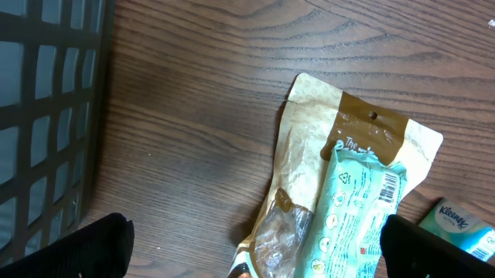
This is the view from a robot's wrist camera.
### If someone accidentally deleted half the image and the printed barcode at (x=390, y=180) survived, which half went, right or left?
left

### Bucketing x into two bins where bin 0 is the right half, which does the printed barcode fall in, column 0 or column 1?
column 0

